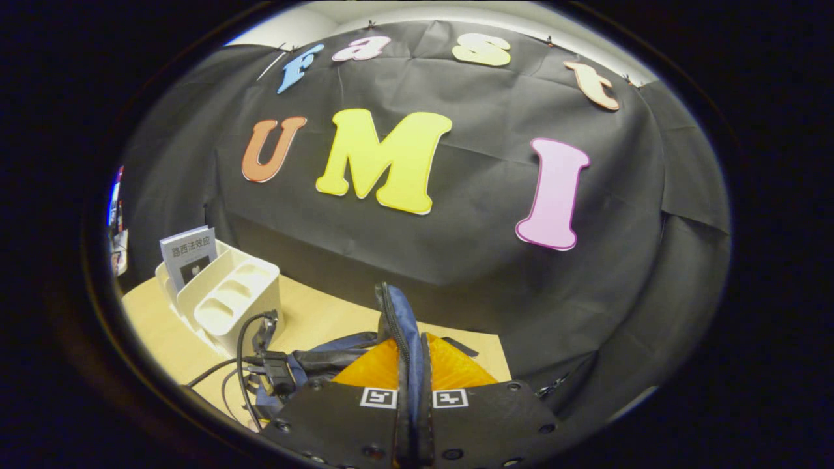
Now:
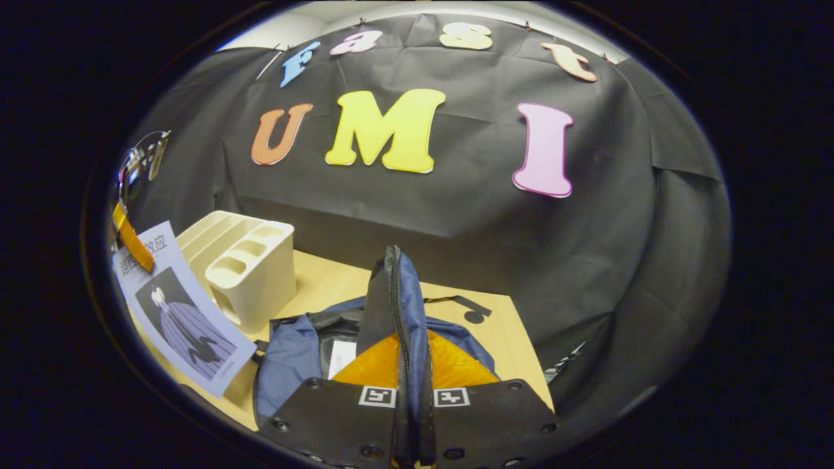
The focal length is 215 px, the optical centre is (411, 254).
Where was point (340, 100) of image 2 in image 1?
[335, 118]
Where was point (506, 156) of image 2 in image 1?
[512, 201]
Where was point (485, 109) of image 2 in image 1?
[494, 141]
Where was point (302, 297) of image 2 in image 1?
[290, 332]
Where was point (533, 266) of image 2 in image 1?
[524, 311]
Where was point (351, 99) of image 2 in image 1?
[347, 118]
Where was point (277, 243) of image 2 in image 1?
[263, 288]
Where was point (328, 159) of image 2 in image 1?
[319, 186]
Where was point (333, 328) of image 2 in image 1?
[323, 371]
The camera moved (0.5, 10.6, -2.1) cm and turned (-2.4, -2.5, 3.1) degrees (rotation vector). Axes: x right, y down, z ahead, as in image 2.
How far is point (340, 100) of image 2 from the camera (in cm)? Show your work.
In image 1: (335, 118)
Lens distortion: too large to triangulate
Depth by eye ≈ 50.5 cm
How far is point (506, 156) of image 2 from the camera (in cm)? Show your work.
In image 1: (512, 201)
Lens distortion: too large to triangulate
Depth by eye ≈ 42.9 cm
